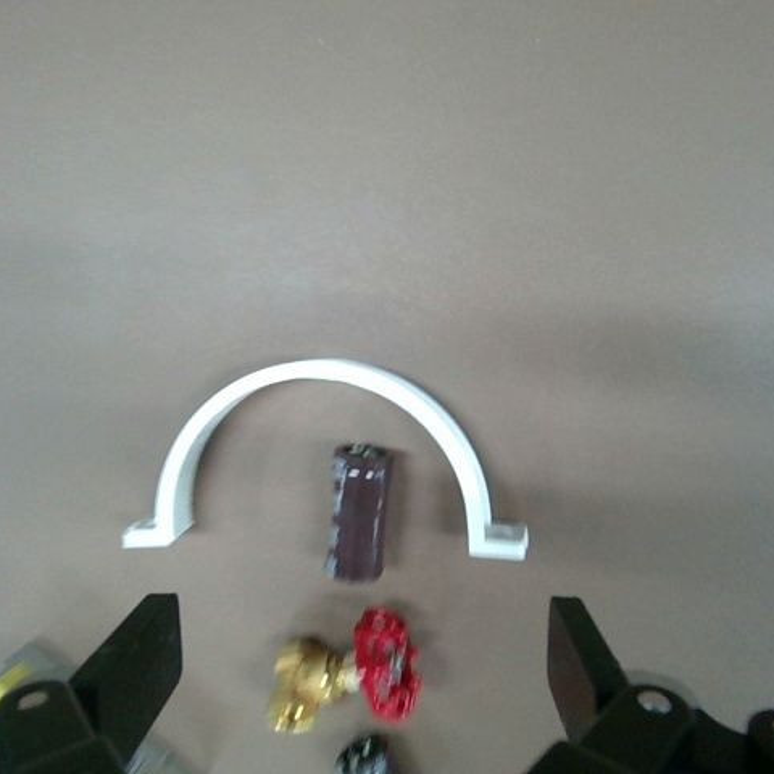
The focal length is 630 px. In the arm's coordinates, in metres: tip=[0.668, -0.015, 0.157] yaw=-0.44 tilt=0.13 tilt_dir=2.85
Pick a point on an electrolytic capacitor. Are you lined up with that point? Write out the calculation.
Electrolytic capacitor: pixel (360, 513)
Going straight down, the gripper lands at: (422, 485)
Offset right in the picture ≈ -0.027 m
Offset up in the picture ≈ -0.007 m
Picture right, in the arm's axes = (cos(yaw), sin(yaw)) = (cos(-0.44), sin(-0.44)) = (0.905, -0.426)
Picture up, in the arm's axes = (-sin(yaw), cos(yaw)) = (0.426, 0.905)
Move = offset right · picture right + offset up · picture up = -0.027 · (0.905, -0.426) + (-0.007) · (0.426, 0.905) = (-0.027, 0.005) m
Target = tip + move = (0.668, -0.015) + (-0.027, 0.005) = (0.641, -0.010) m
Length of the move = √((-0.027)² + 0.005²) = 0.027 m
Lined up (within 0.02 m)? 0.027 ≥ 0.02, so no
